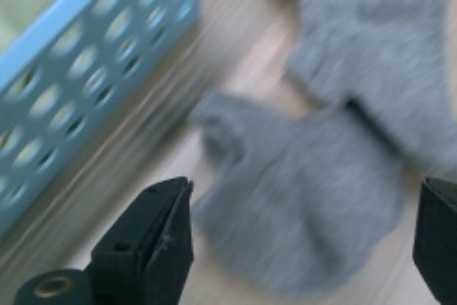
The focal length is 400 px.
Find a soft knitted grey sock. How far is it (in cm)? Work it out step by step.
Location: (298, 211)
Edges: (284, 290), (301, 120)
Size in pixels = √((301 - 284)² + (290 - 120)²) = 171 px
Real size ≈ 6.4 cm
Distance from the camera = focal length · real size / size in pixels = 400 · 6.4 / 171 = 15.0 cm
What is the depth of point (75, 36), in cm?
9.9
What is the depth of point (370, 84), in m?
0.17
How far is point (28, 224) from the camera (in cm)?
15.4
